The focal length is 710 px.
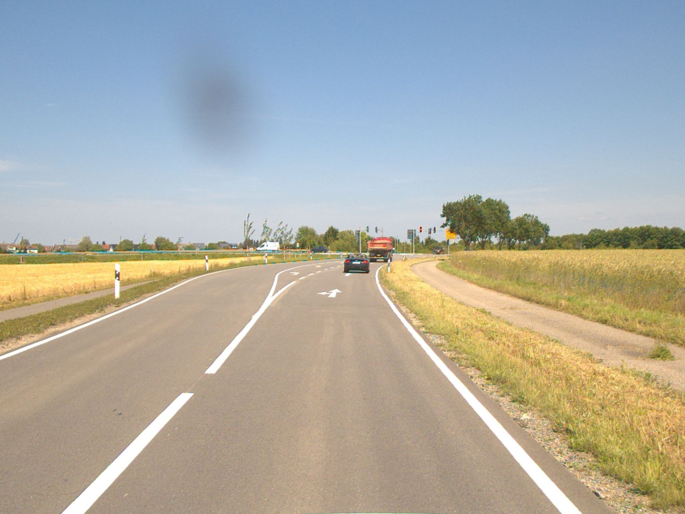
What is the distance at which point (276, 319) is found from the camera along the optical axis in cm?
1552

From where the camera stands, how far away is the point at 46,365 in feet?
29.8

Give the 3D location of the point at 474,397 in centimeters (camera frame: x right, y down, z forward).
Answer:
(138, 140, 749)

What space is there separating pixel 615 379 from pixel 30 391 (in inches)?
265

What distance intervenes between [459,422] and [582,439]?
1.09 m

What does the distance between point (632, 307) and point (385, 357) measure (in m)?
11.6

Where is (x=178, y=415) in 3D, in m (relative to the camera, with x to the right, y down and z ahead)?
(-1.51, 1.39, 6.57)

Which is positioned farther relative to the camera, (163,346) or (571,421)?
(163,346)

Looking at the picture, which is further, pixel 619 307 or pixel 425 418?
pixel 619 307

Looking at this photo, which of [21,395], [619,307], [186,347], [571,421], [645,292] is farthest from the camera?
[645,292]

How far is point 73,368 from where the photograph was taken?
9.02m

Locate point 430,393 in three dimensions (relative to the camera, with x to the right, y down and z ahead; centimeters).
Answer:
(95, 140, 767)

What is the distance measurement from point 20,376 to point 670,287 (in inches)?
646

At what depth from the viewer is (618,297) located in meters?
20.7

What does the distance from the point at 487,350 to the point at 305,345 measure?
2.80 m

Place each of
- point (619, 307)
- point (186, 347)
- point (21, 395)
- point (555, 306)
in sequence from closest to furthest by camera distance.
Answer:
point (21, 395) < point (186, 347) < point (619, 307) < point (555, 306)

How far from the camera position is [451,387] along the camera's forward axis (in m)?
8.01

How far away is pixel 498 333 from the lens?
43.7ft

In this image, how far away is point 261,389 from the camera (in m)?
7.66

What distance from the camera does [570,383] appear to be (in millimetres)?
8139

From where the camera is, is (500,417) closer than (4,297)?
Yes

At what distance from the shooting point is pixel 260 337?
1230 centimetres

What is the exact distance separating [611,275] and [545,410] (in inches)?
701
